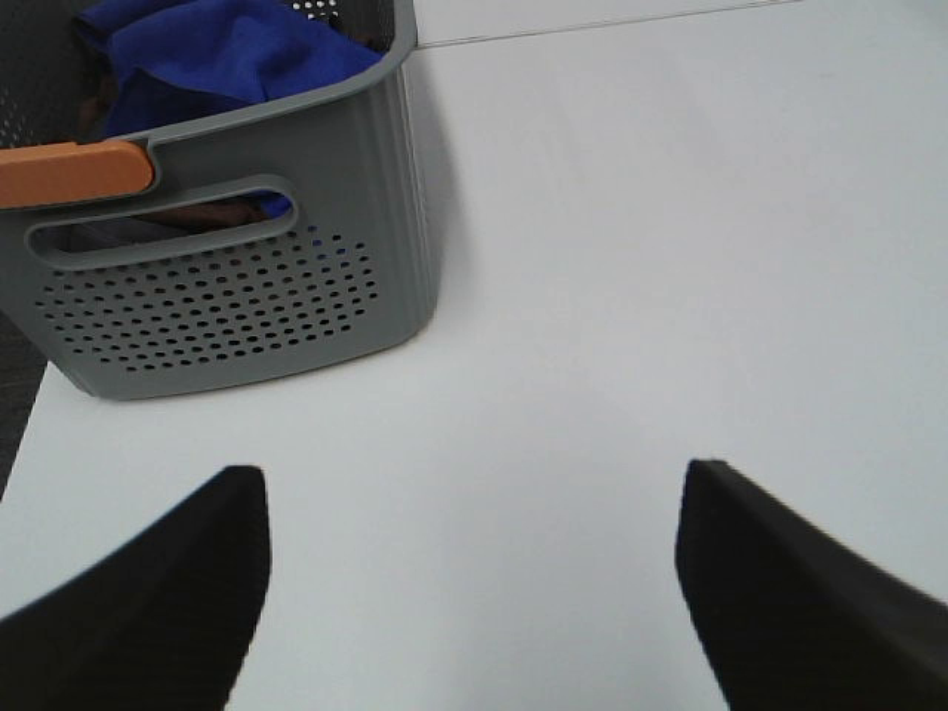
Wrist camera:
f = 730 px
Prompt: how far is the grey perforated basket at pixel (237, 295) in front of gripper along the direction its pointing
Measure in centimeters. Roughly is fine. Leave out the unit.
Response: 26

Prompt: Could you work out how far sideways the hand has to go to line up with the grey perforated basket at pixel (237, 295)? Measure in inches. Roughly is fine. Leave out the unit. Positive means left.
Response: 5

